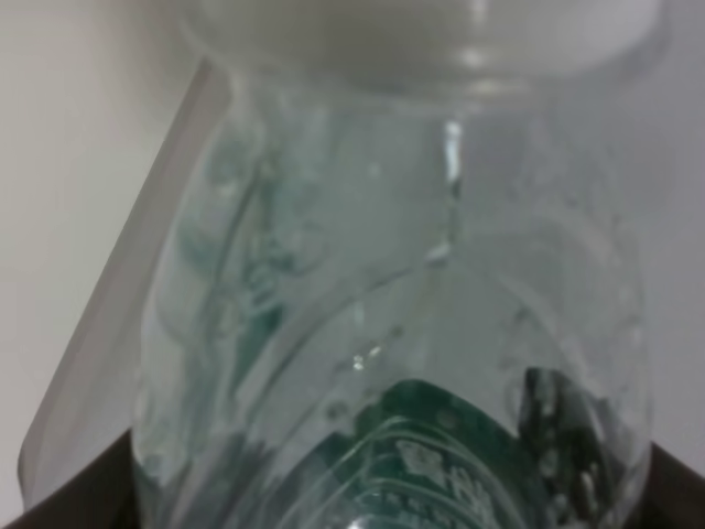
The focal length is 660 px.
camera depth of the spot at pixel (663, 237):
24.7 centimeters
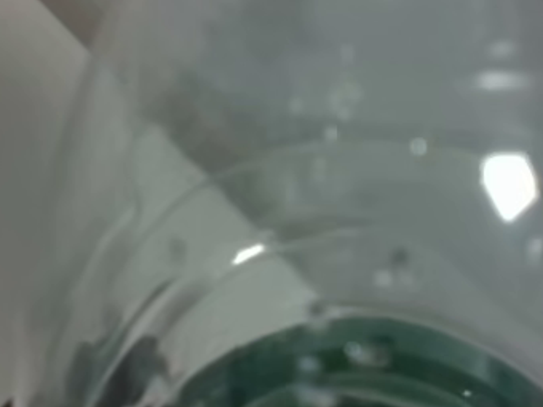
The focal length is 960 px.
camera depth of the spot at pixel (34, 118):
29.0 centimeters
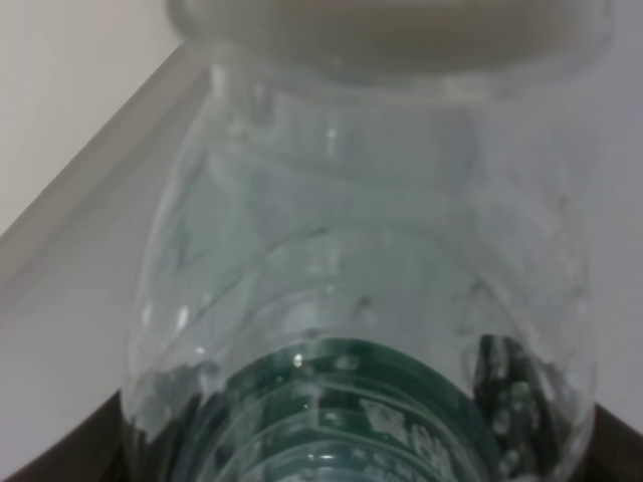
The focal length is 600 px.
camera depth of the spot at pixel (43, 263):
26.9 centimeters
